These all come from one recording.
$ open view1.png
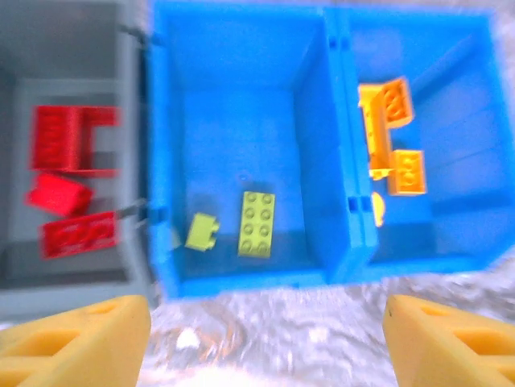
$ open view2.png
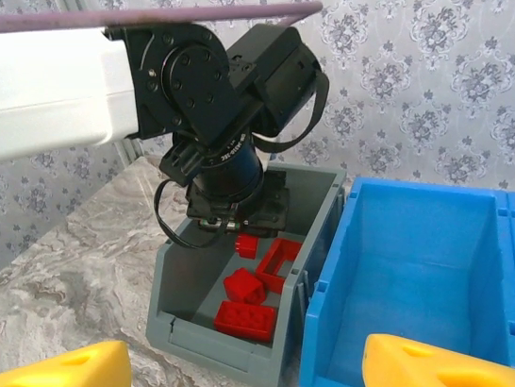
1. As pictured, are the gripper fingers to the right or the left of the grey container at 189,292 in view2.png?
right
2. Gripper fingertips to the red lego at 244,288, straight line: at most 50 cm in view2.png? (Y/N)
Y
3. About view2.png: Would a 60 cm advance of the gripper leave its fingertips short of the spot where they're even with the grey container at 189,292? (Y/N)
N
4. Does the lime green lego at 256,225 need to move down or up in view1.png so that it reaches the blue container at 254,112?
up
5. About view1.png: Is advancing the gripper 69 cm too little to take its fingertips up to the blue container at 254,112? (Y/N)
N
